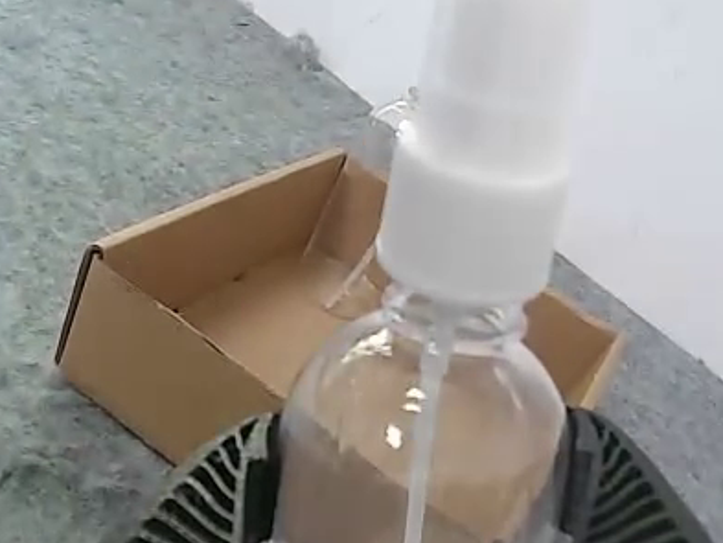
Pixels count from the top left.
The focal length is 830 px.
Which is at less depth: the spot at (644, 129) or the spot at (378, 462)? Answer: spot at (378, 462)
Which is at less depth: the spot at (94, 440) or the spot at (262, 194)? Answer: spot at (94, 440)
Which is at less depth: the spot at (666, 265) or the spot at (352, 538)? Answer: spot at (352, 538)
